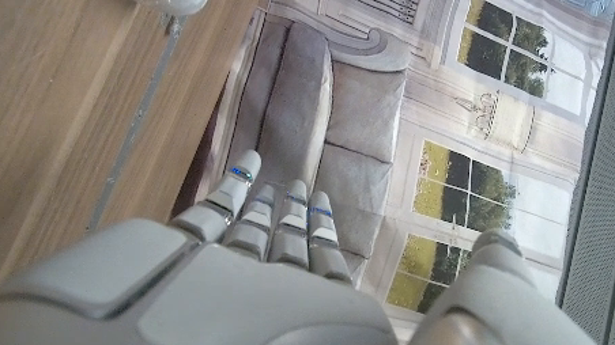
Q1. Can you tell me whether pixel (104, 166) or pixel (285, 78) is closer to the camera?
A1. Pixel (104, 166).

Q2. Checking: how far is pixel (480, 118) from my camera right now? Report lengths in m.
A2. Approximately 0.679 m.

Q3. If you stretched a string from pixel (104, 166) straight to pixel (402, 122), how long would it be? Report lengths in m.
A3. Approximately 0.526 m.

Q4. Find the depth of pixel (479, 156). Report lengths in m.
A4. Approximately 0.666 m.

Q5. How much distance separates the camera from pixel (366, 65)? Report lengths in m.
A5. Approximately 0.648 m.

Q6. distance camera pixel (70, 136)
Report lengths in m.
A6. Approximately 0.236 m.

